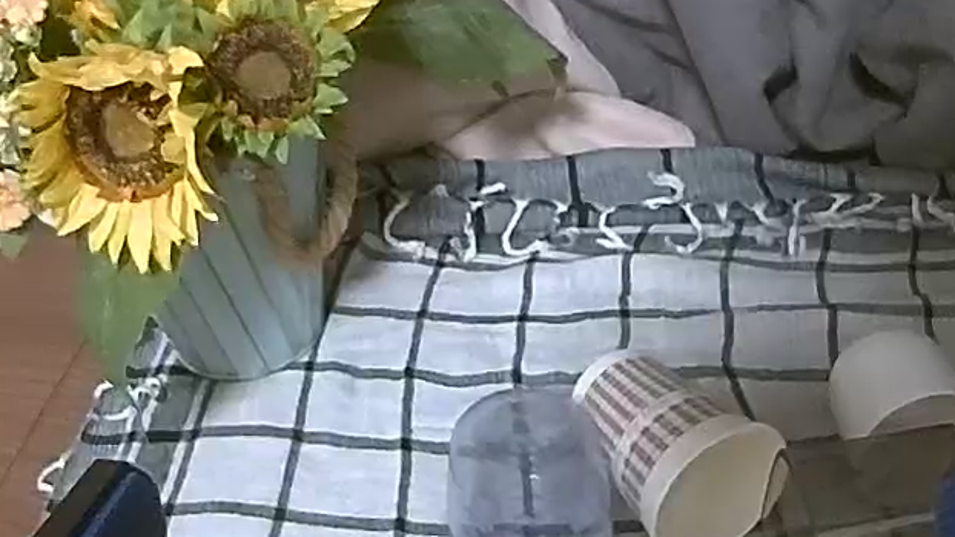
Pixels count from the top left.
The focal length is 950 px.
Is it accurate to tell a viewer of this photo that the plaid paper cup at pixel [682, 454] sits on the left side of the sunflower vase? no
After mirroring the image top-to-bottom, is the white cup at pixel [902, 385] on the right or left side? right
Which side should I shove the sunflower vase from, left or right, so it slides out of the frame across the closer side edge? right
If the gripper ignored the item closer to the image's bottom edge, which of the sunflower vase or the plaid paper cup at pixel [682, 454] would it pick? the sunflower vase
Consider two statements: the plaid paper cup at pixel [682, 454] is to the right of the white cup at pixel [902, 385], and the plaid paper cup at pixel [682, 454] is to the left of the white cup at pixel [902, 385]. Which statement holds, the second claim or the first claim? the second claim
